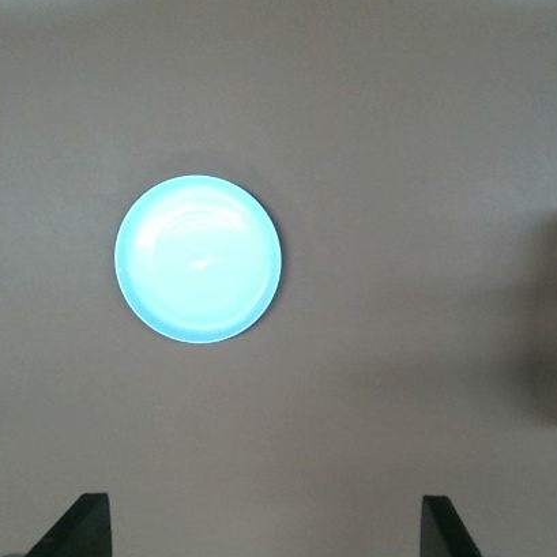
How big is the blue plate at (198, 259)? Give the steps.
Physical size ≈ 18.5 cm
Edge pixels: (138, 199), (257, 318)
Apparent size = √((257 - 138)² + (318 - 199)²) = 168 px
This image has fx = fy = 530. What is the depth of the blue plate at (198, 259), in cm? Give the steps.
Depth = focal length × physical size / apparent size = 530 × 18.5 / 168 = 58.4 cm
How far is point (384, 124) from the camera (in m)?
0.579
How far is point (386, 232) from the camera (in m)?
0.595
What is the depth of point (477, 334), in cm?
61.1
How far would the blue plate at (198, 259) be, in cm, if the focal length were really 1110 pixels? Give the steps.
Depth = focal length × physical size / apparent size = 1110 × 18.5 / 168 = 122.2 cm
